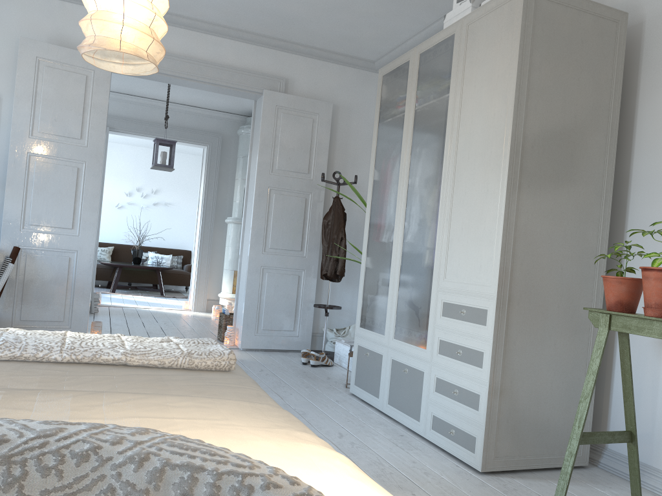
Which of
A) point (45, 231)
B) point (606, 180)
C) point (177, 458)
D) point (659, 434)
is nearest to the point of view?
point (177, 458)

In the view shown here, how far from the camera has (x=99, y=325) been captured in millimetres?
4829

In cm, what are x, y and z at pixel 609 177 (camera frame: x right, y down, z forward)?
(132, -38, 272)

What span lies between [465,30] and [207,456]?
9.66ft

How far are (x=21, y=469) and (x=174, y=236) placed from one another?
11.8 metres

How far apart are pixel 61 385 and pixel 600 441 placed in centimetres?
197

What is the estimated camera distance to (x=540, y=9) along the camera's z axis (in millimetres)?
2544

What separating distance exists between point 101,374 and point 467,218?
6.25 feet

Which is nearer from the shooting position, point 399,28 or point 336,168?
point 399,28

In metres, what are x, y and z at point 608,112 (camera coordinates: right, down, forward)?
(1.31, -0.69, 2.71)

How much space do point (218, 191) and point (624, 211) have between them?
6138mm

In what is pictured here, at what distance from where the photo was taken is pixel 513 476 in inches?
99.1

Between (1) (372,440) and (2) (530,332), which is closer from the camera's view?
(2) (530,332)

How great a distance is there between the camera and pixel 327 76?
543cm

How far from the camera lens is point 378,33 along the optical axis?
484 centimetres

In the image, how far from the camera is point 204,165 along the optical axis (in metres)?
8.06

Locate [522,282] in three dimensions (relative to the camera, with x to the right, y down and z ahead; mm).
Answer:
(850, 107, 2549)

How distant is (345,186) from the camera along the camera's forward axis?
18.1 ft

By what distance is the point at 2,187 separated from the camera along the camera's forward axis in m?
4.46

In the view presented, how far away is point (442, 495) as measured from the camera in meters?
2.23

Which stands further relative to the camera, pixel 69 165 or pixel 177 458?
pixel 69 165

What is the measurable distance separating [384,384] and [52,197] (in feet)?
9.80

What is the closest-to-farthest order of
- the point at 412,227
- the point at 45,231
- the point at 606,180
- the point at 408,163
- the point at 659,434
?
the point at 659,434
the point at 606,180
the point at 408,163
the point at 45,231
the point at 412,227
